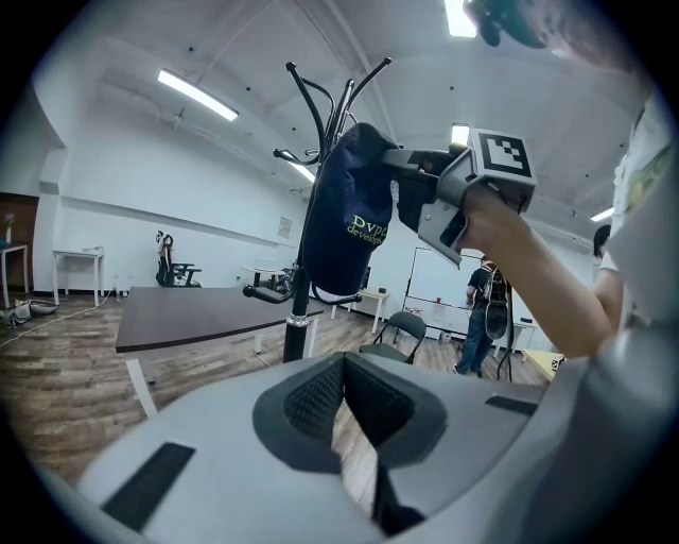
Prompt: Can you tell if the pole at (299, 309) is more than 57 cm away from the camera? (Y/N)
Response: N

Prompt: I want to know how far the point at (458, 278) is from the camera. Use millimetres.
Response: That's 2412 mm.

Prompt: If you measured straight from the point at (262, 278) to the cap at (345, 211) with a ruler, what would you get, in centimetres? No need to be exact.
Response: Best guess: 394 cm.

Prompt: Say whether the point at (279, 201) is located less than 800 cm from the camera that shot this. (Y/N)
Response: Y

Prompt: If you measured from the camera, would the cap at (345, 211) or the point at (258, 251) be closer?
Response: The cap at (345, 211) is nearer the lens.

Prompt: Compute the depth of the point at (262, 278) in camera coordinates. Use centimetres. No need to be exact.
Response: I'd say 365 cm.

